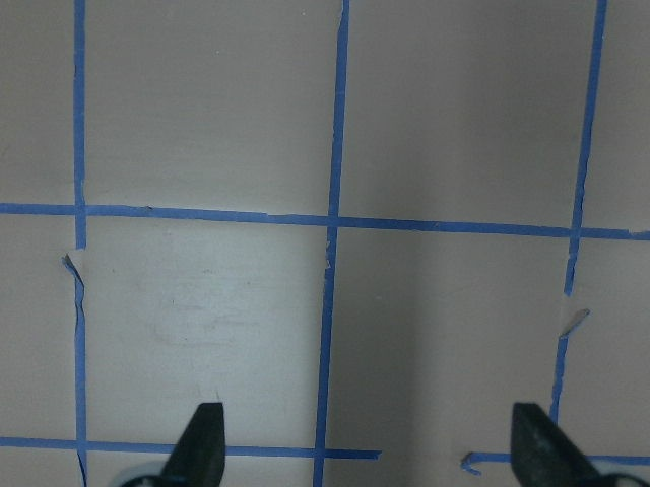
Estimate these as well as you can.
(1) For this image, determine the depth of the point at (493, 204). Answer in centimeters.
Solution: 46.0 centimeters
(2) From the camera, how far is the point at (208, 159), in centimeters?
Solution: 44.5 centimeters
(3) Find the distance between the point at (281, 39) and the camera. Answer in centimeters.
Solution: 43.5 centimeters
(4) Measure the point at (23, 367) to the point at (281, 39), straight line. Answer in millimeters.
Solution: 407 millimeters
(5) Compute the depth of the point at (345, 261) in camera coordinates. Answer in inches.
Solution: 18.2 inches
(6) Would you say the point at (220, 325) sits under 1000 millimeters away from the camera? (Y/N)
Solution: Y
